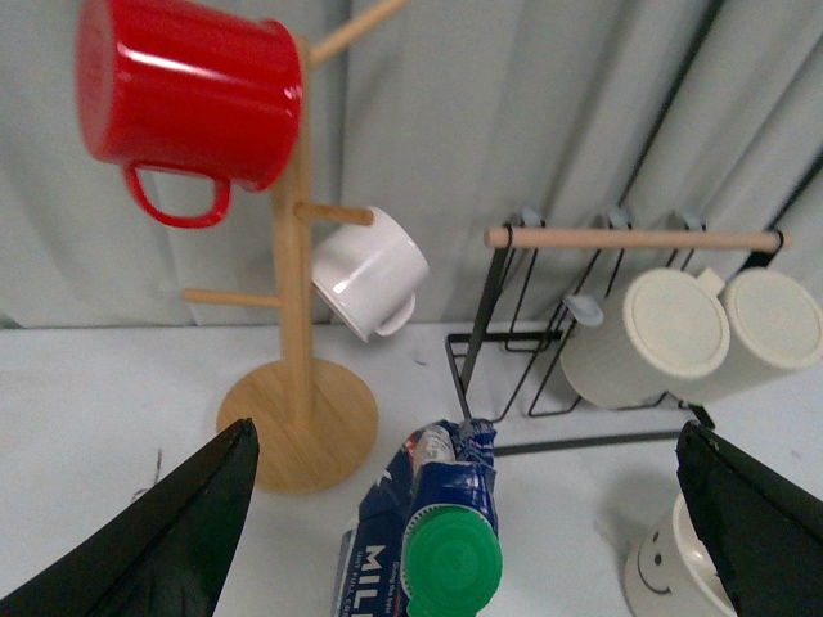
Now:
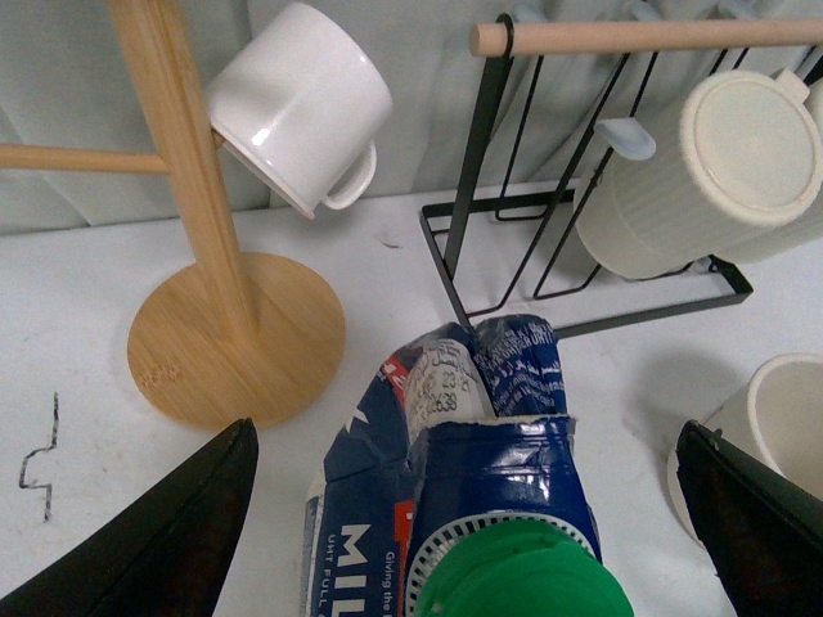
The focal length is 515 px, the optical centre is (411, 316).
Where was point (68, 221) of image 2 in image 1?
[183, 321]
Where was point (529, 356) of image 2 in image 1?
[477, 438]
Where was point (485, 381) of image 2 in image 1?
[454, 448]
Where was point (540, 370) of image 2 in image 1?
[482, 446]
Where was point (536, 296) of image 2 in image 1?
[531, 414]
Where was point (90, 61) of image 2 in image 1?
[235, 226]
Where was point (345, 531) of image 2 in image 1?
[368, 549]
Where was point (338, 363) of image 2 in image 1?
[370, 450]
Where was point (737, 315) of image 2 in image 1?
hidden
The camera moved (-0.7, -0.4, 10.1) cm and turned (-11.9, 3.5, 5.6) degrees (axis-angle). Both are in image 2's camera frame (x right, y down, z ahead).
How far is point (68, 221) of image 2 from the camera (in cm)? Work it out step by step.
In image 1: (183, 321)
Lens distortion: small
Corrected for the turn = (183, 321) rotated by (11.9, -3.5, -5.6) degrees = (137, 236)
Shift in x = 137 - 68 = 69 px
Pixels from centre = 137 - 411 = -274 px
Depth = (focal length * move right - pixels from centre * move ahead) / shift = (515 * (-0.7) - (-274) * 10.1) / 69 = (-360.5 - (-2767.4)) / 69 = 2406.9 / 69 = 34.9 cm
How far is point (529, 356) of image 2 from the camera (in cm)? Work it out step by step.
In image 1: (477, 438)
Lens distortion: small
Corrected for the turn = (477, 438) rotated by (11.9, -3.5, -5.6) degrees = (450, 323)
Shift in x = 450 - 529 = -79 px
Pixels from centre = 450 - 411 = 39 px
Depth = (focal length * move right - pixels from centre * move ahead) / shift = (515 * (-0.7) - 39 * 10.1) / (-79) = (-360.5 - 393.9) / (-79) = -754.4 / (-79) = 9.5 cm
